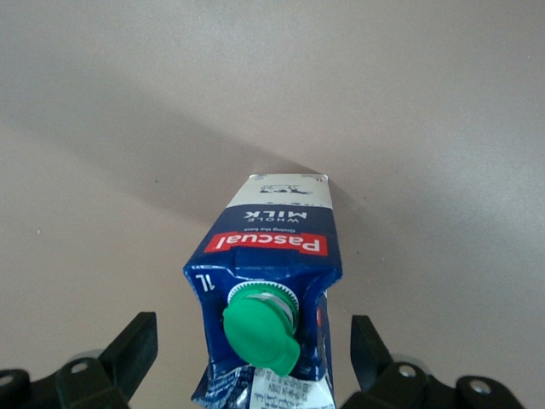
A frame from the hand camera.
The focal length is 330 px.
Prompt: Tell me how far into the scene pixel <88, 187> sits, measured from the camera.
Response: Pixel <88, 187> sits about 34.1 centimetres away.

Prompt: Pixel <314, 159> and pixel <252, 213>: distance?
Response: Around 13.4 centimetres, point to point.

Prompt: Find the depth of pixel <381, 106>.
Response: About 29.2 centimetres.

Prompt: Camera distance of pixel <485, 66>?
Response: Depth: 27.5 centimetres.

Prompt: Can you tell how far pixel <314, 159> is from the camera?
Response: 31.2 centimetres, roughly.

